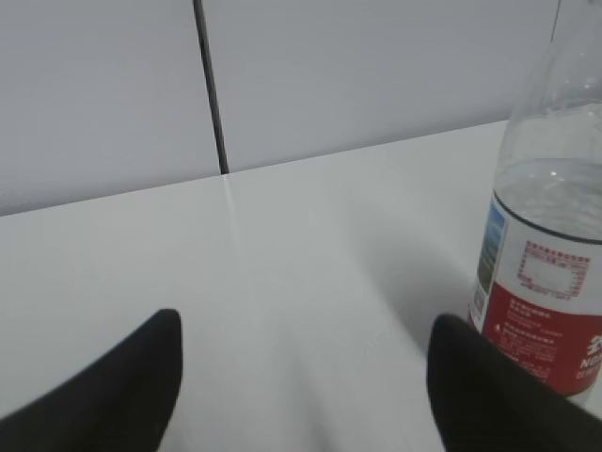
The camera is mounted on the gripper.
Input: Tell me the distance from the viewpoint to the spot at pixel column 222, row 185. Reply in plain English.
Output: 17.7 inches from the camera.
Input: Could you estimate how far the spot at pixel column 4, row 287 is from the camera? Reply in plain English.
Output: It's about 13.0 inches away.
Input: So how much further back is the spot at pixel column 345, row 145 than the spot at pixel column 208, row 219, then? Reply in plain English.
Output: Close to 5.1 inches.
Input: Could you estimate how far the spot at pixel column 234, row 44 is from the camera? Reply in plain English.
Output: Depth: 16.9 inches.
